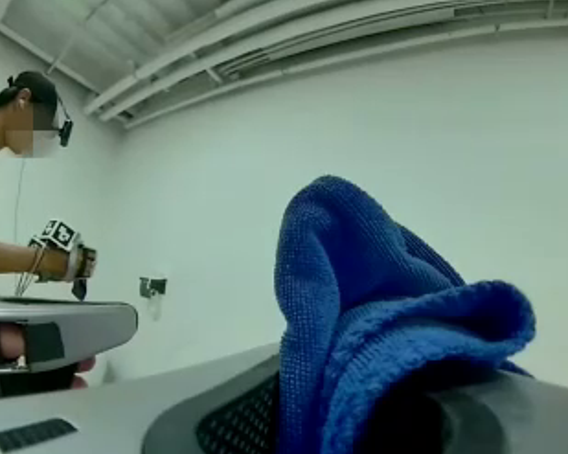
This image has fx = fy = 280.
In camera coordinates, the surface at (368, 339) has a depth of 0.08 m.
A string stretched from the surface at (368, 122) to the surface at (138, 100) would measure 2.20 m.
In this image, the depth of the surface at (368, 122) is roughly 1.53 m.
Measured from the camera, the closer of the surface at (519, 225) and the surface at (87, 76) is the surface at (519, 225).
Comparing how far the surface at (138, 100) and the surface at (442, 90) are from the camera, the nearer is the surface at (442, 90).
